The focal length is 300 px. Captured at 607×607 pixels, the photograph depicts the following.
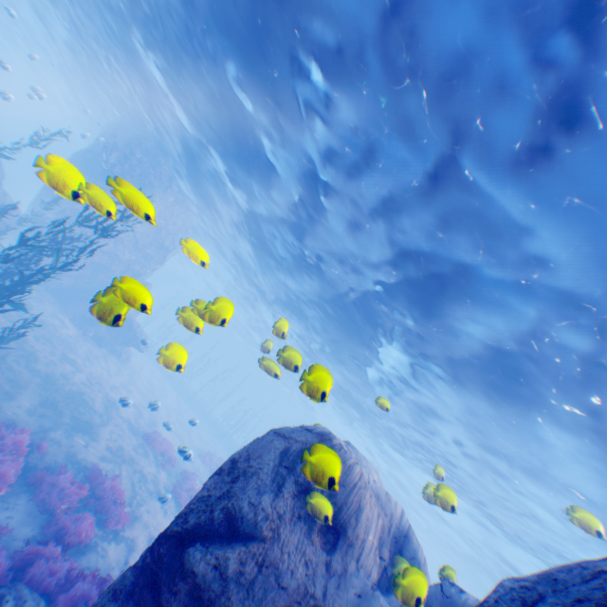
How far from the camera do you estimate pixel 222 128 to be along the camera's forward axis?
1447 cm

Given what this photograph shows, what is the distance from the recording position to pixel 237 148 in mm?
14594

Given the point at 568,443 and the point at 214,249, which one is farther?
the point at 214,249

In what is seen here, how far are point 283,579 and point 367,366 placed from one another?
16.3 m

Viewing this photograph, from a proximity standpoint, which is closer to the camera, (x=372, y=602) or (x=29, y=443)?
(x=372, y=602)

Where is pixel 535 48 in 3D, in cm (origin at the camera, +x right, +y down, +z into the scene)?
(391, -429, 511)

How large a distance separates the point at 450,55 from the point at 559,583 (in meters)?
8.56

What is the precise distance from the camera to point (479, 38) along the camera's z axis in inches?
219

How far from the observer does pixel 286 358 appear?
6559mm

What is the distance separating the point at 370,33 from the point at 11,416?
53.1 ft

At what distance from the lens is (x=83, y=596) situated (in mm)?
6734

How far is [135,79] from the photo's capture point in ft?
60.6

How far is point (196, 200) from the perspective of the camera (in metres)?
24.9

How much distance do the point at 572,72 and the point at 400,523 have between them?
8.96m

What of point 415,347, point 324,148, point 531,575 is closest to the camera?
point 531,575

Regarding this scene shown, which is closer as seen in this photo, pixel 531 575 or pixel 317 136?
pixel 531 575

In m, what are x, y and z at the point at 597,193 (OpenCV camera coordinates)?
(5.52, -2.08, 5.71)

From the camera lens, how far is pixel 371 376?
814 inches

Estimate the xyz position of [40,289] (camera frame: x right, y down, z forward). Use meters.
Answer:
(-18.37, -0.96, 21.19)

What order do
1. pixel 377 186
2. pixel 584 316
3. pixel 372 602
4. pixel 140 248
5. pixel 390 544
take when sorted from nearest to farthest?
pixel 372 602 → pixel 390 544 → pixel 584 316 → pixel 377 186 → pixel 140 248

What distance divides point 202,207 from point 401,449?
26664 mm

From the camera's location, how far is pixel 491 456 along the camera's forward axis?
1527cm

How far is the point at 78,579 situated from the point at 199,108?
58.4 ft
